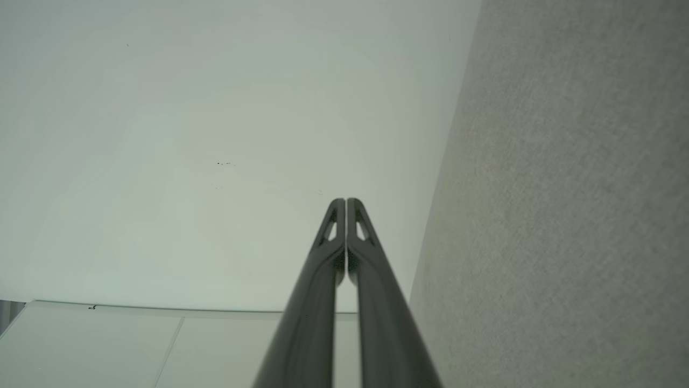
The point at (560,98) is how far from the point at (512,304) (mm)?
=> Estimated: 170 mm.
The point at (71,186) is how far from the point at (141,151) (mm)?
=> Estimated: 301 mm.
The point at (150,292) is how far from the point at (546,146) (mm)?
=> Estimated: 1336 mm.
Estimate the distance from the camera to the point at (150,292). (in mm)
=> Estimated at 1036 mm.
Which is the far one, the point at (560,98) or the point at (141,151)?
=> My answer is the point at (141,151).
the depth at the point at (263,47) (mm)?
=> Roughly 524 mm from the viewpoint.
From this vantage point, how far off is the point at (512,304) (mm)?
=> The point at (512,304) sits about 224 mm away.
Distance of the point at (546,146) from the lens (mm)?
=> Maybe 187 mm.
